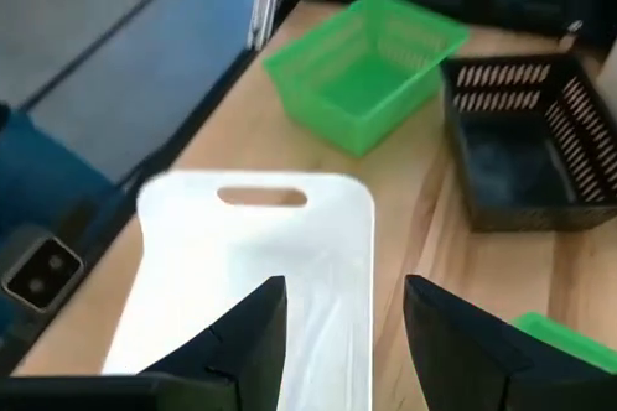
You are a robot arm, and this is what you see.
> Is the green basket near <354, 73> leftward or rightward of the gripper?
The green basket near <354, 73>? right.
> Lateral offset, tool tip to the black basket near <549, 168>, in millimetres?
It's 185 mm right.
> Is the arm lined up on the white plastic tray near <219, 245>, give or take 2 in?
no
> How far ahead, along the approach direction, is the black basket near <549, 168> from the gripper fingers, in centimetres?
Estimated 22.7 cm.
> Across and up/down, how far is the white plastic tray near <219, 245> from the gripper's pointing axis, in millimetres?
Go 78 mm left and 66 mm down.
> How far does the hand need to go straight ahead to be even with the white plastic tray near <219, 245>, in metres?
0.183 m from the fingertips.
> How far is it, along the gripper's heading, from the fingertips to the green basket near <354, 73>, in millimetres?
341 mm from the fingertips.
